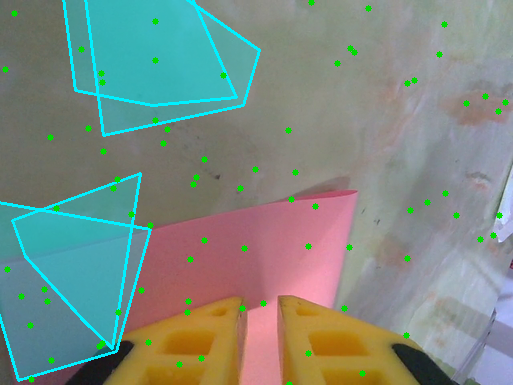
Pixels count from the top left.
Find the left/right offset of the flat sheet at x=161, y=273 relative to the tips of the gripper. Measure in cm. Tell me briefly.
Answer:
Something like 2.2 cm to the left.
